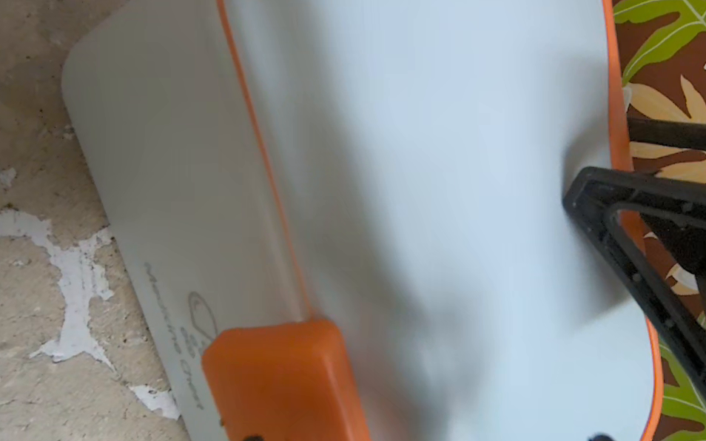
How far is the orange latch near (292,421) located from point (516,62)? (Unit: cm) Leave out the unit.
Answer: 9.9
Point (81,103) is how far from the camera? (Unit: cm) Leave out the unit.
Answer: 19.0
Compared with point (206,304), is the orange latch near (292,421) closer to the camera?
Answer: yes
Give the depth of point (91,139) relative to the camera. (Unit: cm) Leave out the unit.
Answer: 19.4
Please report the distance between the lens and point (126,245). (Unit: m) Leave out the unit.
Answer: 0.203
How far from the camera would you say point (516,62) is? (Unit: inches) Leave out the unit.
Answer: 4.8
